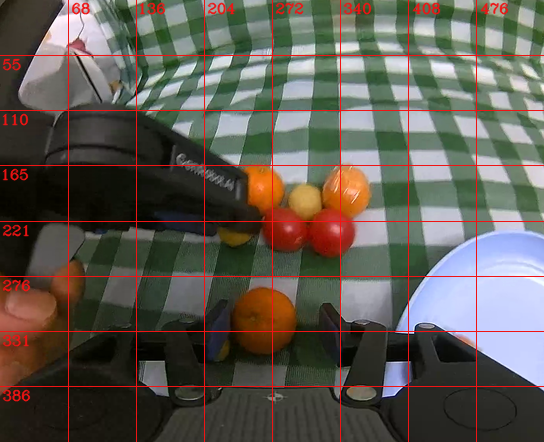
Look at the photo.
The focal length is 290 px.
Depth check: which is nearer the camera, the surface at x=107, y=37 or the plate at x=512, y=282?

plate at x=512, y=282

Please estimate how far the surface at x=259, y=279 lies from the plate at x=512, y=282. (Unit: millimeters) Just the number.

179

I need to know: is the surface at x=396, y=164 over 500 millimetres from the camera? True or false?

false

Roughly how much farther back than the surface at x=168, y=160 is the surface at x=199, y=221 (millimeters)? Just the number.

51

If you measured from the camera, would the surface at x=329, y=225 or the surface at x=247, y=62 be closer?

surface at x=329, y=225

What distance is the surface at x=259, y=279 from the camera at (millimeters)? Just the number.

193

